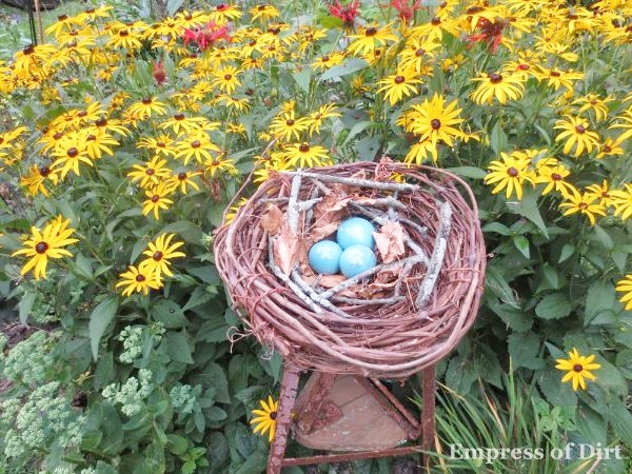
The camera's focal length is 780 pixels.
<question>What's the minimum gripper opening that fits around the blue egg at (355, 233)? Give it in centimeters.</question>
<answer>approximately 5.1 cm</answer>
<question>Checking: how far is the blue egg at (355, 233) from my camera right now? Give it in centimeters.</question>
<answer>approximately 103.4 cm</answer>
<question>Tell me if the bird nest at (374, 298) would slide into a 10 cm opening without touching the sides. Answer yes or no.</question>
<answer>no</answer>
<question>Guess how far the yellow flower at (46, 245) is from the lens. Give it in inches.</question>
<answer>approximately 40.6 in</answer>
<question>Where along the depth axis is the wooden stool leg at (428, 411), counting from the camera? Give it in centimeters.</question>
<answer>approximately 106.5 cm</answer>
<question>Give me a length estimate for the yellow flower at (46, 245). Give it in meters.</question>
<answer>approximately 0.096 m</answer>
